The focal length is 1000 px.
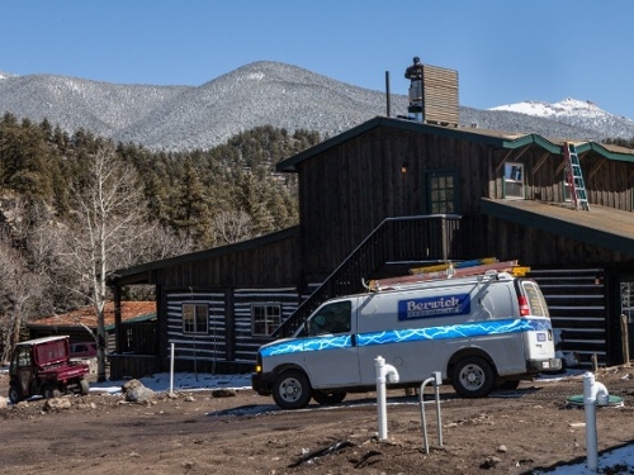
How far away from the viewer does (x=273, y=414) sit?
64.8 feet

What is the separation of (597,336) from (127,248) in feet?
102

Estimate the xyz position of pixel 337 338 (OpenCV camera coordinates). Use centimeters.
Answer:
(42, 203, 2000)

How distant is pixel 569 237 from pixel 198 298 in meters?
15.0

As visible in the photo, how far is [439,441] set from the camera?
41.1 ft

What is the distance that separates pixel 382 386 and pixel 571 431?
8.39ft

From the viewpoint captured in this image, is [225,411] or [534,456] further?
[225,411]

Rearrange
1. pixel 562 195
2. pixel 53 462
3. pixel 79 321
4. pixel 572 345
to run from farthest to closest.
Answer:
pixel 79 321 → pixel 562 195 → pixel 572 345 → pixel 53 462

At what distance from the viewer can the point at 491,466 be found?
11451mm

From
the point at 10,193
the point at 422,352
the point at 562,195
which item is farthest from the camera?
the point at 10,193

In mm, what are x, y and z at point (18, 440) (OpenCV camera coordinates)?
(-5863, 3984, 19639)

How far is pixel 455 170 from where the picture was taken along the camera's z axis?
94.5ft

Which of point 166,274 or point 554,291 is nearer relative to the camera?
point 554,291

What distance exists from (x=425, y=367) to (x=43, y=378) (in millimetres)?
15456

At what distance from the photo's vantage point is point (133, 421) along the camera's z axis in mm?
21661

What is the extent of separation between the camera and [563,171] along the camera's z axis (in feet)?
104

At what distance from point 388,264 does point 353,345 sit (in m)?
8.38

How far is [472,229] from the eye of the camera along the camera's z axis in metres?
28.0

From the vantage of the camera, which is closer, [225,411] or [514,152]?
[225,411]

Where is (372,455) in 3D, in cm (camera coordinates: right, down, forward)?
(68, 270, 1238)

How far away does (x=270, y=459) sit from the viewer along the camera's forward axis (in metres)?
13.6

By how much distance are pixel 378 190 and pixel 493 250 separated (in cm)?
468

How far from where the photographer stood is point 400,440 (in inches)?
512
